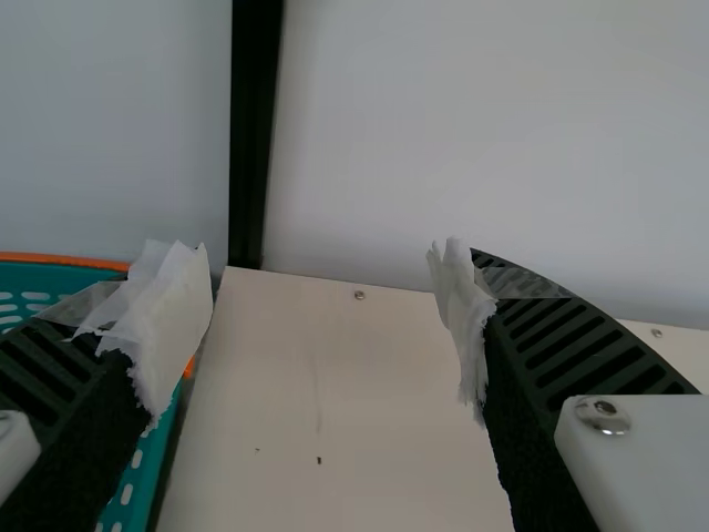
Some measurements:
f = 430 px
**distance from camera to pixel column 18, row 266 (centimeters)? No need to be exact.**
That's 43 centimeters.

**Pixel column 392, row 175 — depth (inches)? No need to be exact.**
Around 20 inches.

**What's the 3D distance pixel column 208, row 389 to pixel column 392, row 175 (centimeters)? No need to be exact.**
Close to 31 centimeters.

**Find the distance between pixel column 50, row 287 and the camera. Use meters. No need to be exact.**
It's about 0.45 meters away.

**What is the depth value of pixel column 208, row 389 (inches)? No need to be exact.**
Roughly 17 inches from the viewpoint.

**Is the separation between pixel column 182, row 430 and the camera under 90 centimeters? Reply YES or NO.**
YES

